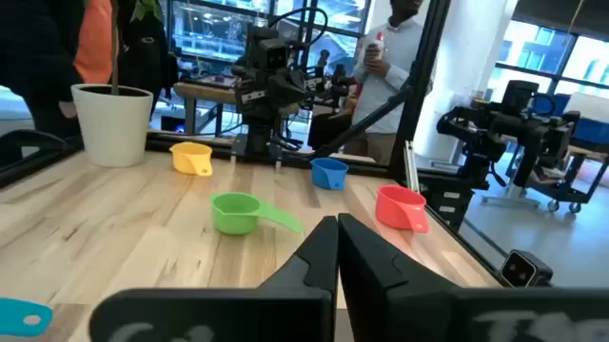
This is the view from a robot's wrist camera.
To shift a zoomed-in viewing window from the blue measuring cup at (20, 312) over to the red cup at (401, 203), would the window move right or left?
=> Right
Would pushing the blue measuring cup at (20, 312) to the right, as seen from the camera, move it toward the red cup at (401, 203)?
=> Yes
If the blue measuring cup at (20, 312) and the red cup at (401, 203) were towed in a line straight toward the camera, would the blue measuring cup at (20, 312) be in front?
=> Yes
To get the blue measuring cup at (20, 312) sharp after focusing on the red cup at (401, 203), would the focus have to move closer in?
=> Yes
